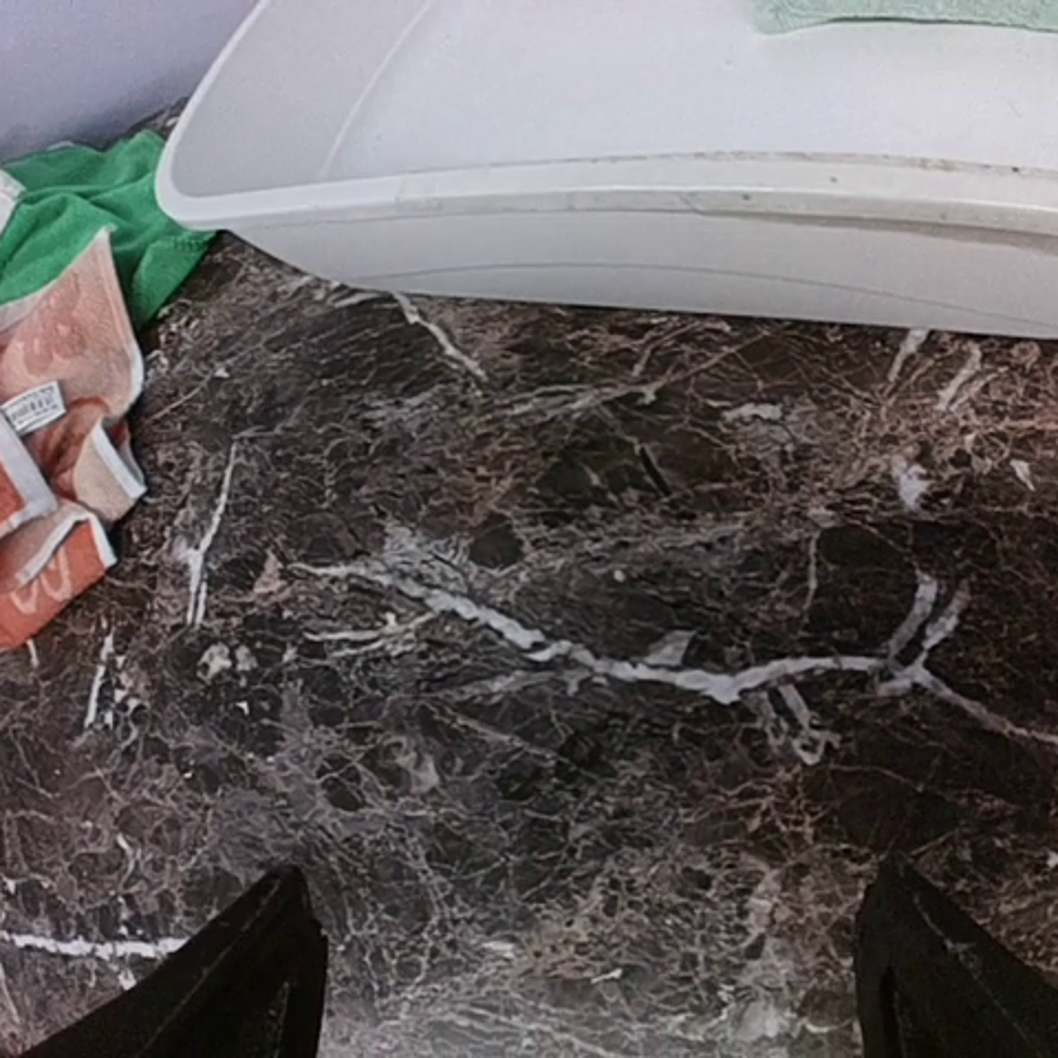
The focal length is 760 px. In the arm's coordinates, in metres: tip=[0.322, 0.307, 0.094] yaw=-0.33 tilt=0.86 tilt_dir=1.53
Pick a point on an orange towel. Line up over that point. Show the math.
Orange towel: at (20, 472)
Going straight down, the gripper lands at: (696, 865)
Error right in the image ≈ -0.260 m
Error up in the image ≈ 0.128 m
Image right, in the arm's axes = (cos(yaw), sin(yaw)) = (cos(-0.33), sin(-0.33)) = (0.946, -0.324)
Image up, in the arm's axes = (-sin(yaw), cos(yaw)) = (0.324, 0.946)
Move = error right * image right + error up * image up = -0.260 * (0.946, -0.324) + 0.128 * (0.324, 0.946) = (-0.204, 0.205) m
Goal = tip + move = (0.322, 0.307) + (-0.204, 0.205) = (0.118, 0.512) m
Length of the move = sqrt((-0.204)^2 + 0.205^2) = 0.289 m
Lined up before moving (within 0.02 m)? 0.289 >= 0.02, so no
